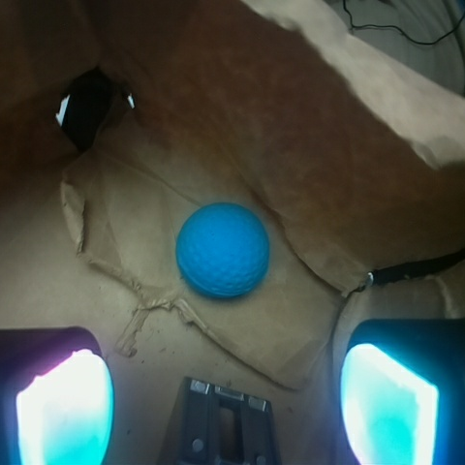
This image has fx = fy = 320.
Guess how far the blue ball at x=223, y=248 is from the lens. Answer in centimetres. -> It's about 13.4 centimetres away.
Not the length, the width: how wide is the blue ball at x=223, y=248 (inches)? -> Something like 1.6 inches.
